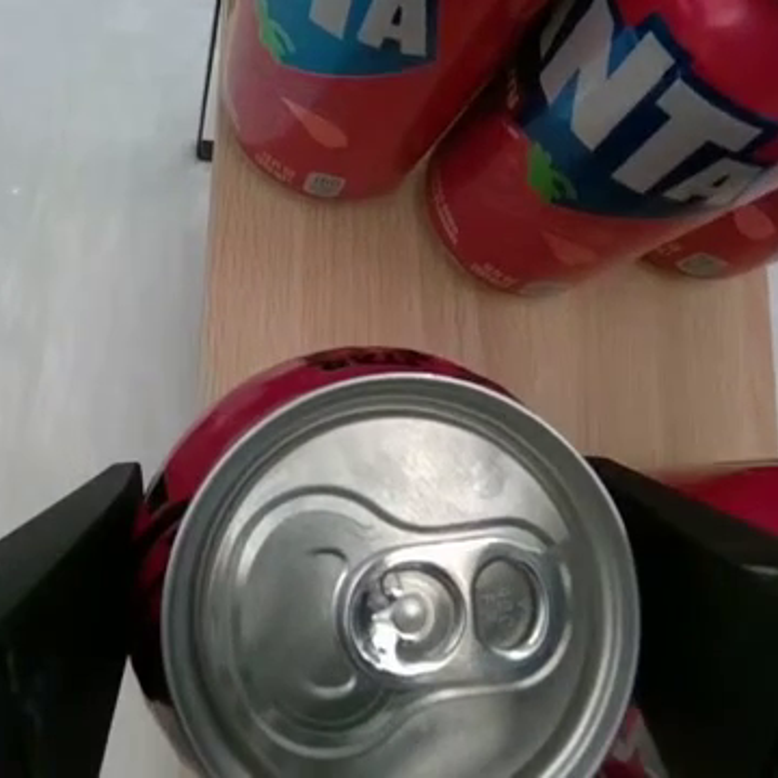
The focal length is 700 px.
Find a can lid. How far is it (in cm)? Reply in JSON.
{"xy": [400, 595], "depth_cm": 7.5}
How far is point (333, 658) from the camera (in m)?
0.07
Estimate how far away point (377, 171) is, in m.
0.19
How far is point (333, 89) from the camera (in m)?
0.16
